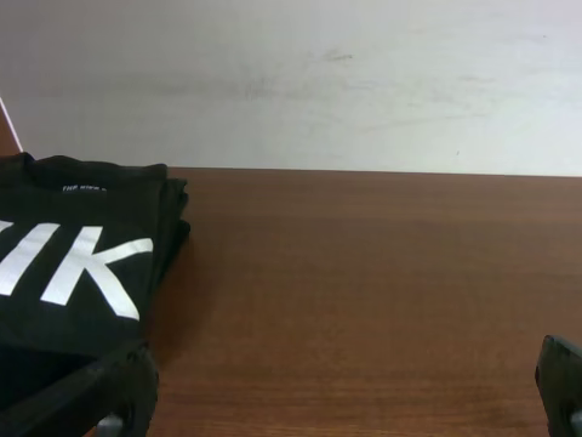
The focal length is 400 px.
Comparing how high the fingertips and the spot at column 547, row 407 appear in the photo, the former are higher.
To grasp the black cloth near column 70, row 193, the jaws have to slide left.
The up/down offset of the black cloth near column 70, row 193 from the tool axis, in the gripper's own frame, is 6.0 cm down.
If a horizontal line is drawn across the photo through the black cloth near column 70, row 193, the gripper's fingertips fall below it.
